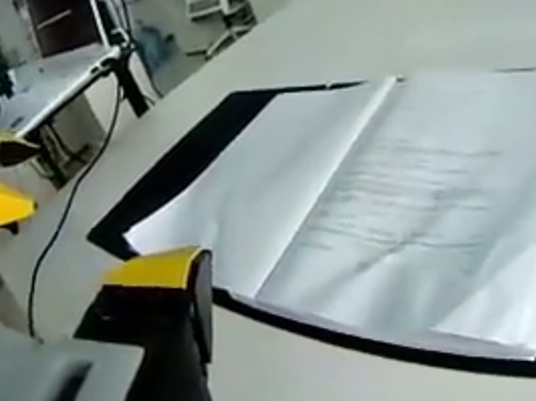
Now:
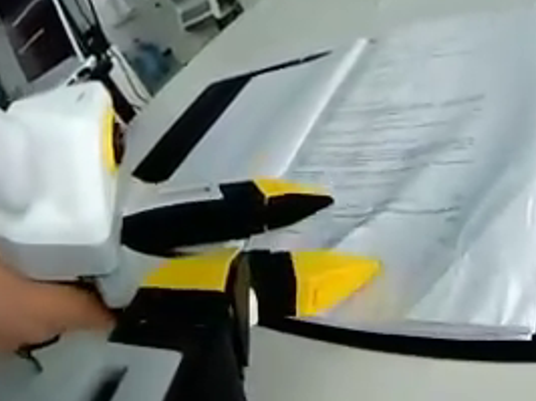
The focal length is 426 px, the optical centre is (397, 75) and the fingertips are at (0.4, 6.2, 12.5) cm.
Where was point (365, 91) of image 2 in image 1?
[395, 129]
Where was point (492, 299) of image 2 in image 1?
[507, 322]
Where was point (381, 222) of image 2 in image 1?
[410, 252]
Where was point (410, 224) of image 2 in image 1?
[435, 256]
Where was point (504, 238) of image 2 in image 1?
[517, 274]
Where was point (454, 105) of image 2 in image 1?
[477, 157]
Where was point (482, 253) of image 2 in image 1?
[498, 285]
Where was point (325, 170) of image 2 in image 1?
[357, 196]
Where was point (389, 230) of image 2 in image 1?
[417, 259]
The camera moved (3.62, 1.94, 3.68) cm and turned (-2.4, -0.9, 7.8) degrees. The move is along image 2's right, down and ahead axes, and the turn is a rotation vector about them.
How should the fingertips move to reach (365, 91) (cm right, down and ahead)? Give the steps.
In image 1: (395, 129)
Lens distortion: small
With the camera's turn undone = (395, 129) rotated by (2.4, 0.9, -7.8) degrees = (408, 110)
Disparity in x = 408 − 365 = 43 px
Pixels from centre = 408 − 397 = 11 px
Depth = (focal length × move right − pixels from centre × move ahead) / disparity = (426 × 3.62 − 11 × 3.68) / 43 = (1542.12 − 40.48) / 43 = 1501.64 / 43 = 34.9 cm
Right of the camera = (x − centre x) × depth / focal length = (365 − 397) × 34.9 / 426 = -2.6 cm
Down from the camera = (y − centre y) × depth / focal length = (91 − 75) × 34.9 / 426 = 1.3 cm
Offset = (right, down, depth) − fingertips = (-2.6, 1.3, 34.9) − (0.4, 6.2, 12.5) = (-3.0, -4.9, 22.4) cm
If I closed now, would that point be between the fingertips? no
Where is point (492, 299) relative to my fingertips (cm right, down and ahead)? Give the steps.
In image 1: (507, 322)
Lens distortion: too large to triangulate
Depth by eye ≈ 15.8 cm
Right of the camera ≈ 4.0 cm
Down from the camera ≈ 9.4 cm
Offset = (right, down, depth) − fingertips = (4.0, 9.4, 15.8) − (0.4, 6.2, 12.5) = (3.6, 3.2, 3.3) cm
If I closed now, would that point be between the fingertips? no
